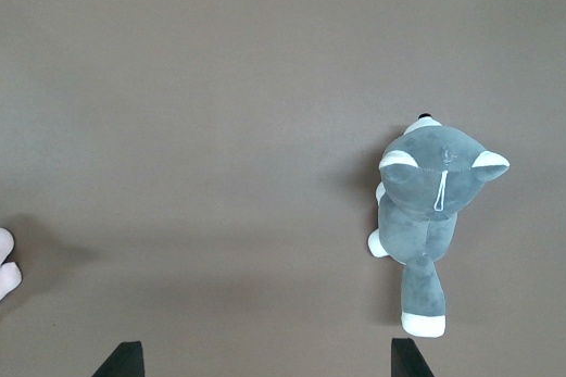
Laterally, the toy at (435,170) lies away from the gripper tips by 16.4 centimeters to the right.
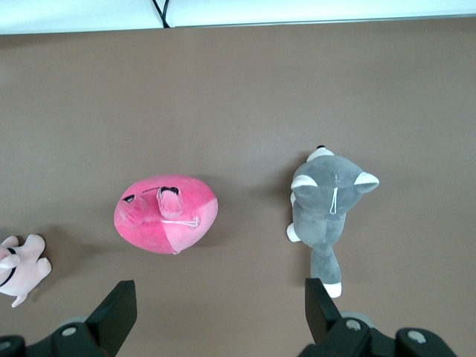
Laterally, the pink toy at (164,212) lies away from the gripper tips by 9.8 centimeters to the left.
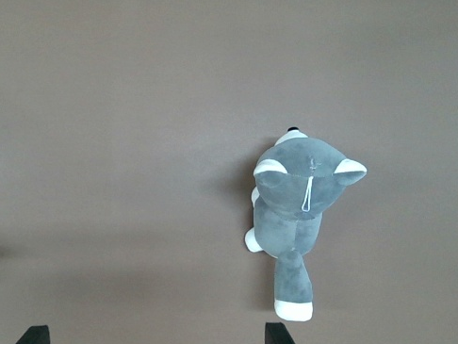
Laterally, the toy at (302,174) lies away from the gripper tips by 16.3 centimeters to the right.
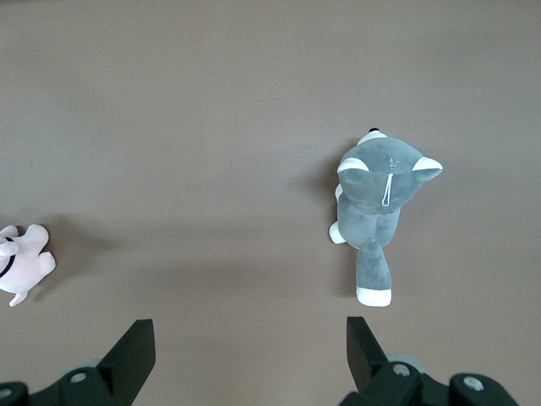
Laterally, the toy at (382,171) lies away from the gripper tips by 16.1 centimeters to the right.
